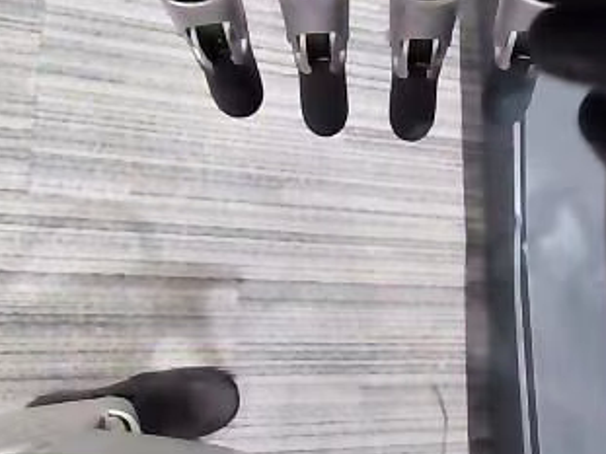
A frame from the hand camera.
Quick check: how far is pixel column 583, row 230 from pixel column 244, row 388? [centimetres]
roughly 36.9 centimetres
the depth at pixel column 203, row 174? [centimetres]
roughly 63.1 centimetres
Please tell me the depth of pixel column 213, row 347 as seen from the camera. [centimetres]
roughly 59.3 centimetres
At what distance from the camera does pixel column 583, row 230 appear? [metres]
roughly 0.551 metres
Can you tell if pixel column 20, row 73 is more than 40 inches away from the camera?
no
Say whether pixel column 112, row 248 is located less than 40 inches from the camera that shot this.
yes
